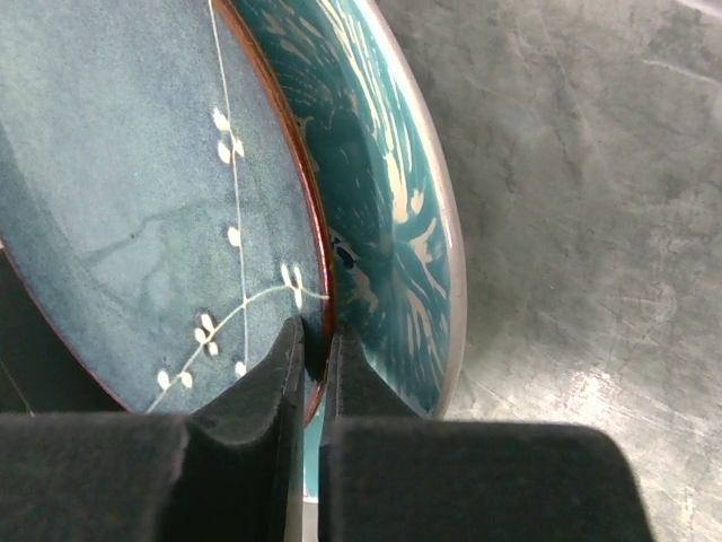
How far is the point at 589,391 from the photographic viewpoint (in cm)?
12.8

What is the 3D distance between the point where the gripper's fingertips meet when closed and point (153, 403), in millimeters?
115

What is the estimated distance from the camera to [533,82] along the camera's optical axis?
111 millimetres

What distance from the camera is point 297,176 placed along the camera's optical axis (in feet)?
0.43

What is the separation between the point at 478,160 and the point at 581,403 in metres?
0.07

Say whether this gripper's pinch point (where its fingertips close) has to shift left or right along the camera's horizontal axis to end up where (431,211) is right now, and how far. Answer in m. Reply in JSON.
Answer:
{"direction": "right", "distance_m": 0.028}

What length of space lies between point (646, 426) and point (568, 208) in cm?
5.8

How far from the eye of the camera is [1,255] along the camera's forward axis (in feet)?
0.94

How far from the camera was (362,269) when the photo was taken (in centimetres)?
13.6

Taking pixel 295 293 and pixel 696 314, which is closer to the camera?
pixel 696 314

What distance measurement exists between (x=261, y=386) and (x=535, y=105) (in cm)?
8.5

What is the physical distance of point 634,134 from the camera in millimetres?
102

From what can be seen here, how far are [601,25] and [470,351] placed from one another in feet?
0.29

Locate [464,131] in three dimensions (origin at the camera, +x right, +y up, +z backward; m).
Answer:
(0.026, 0.035, -0.124)

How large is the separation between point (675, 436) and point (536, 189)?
2.66 inches

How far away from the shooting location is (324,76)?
122 millimetres

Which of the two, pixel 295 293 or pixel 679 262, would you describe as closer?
pixel 679 262

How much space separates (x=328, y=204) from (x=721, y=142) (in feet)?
0.29

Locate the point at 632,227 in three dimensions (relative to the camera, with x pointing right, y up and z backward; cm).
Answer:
(5.9, 1.0, -10.9)

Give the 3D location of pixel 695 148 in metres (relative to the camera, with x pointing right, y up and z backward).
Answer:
(0.065, 0.024, -0.097)

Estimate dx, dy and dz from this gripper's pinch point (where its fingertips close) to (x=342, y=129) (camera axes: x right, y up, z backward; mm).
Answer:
(7, 54, 24)

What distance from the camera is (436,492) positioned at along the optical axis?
0.03m

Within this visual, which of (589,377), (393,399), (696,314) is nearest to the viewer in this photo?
(393,399)

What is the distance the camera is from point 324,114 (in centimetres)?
12.6

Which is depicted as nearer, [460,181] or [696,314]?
[696,314]

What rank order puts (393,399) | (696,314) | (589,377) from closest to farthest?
(393,399), (696,314), (589,377)

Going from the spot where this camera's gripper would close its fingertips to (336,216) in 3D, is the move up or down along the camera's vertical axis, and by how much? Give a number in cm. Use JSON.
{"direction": "up", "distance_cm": 3.3}
